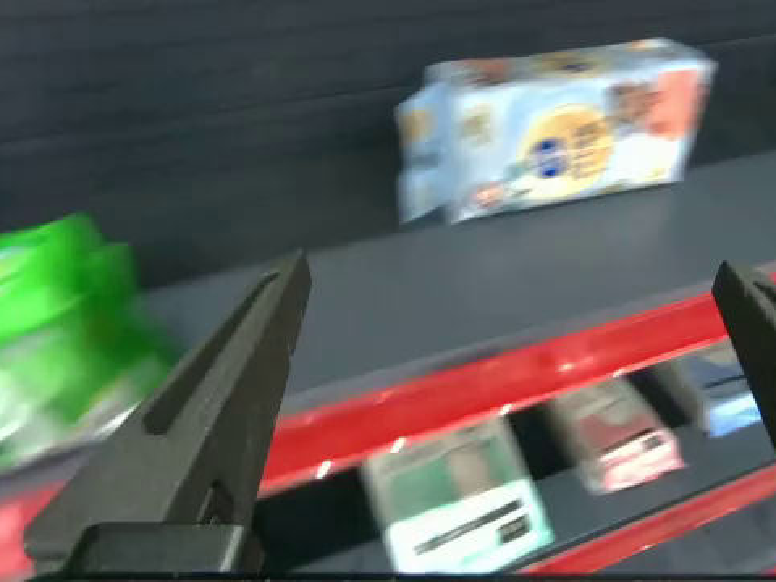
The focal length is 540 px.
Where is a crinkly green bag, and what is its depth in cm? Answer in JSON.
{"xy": [41, 338], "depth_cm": 24.9}
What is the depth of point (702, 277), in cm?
37.9
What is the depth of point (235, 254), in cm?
43.7
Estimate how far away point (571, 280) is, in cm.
38.6
